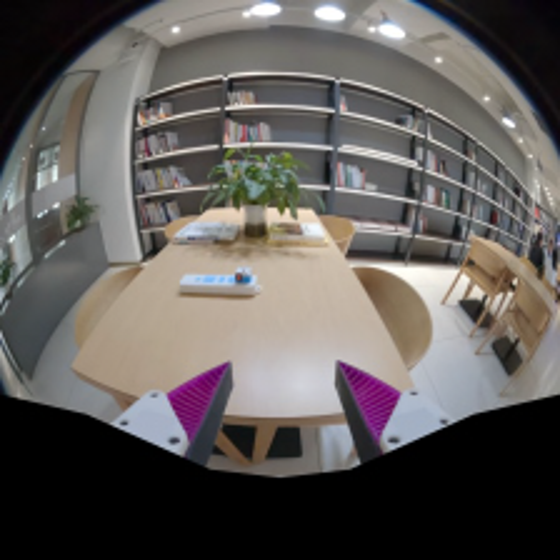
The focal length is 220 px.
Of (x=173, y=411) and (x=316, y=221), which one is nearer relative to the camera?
(x=173, y=411)

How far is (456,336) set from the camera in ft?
4.322

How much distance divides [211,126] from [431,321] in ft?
8.222

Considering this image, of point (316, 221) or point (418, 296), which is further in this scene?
point (316, 221)

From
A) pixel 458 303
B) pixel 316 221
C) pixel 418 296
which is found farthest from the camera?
pixel 458 303

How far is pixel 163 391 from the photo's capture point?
0.284 m

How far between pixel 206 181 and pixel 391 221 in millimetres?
2248

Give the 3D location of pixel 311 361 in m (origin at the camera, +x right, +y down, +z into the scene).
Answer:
(0.053, 0.142, 0.360)

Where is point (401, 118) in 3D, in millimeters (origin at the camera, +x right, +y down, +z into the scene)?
(1361, -1812, 1640)

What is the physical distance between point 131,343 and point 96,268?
99.96 inches

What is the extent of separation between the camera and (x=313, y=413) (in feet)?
0.891

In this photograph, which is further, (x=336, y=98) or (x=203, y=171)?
(x=203, y=171)

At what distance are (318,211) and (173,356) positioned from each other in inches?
89.81

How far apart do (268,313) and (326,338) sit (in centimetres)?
13.6

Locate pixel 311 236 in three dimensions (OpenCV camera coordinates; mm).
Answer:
(114, -160, 800)

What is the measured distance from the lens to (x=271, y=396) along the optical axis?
29.9cm

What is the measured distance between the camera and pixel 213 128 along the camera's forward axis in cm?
185.6

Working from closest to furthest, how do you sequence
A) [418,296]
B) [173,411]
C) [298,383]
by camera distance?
[173,411] → [298,383] → [418,296]

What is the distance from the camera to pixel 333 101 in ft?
5.031

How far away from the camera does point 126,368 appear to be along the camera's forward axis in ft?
1.002

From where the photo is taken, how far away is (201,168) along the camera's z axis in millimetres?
2101

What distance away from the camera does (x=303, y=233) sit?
81.0 centimetres

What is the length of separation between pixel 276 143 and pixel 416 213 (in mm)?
1706
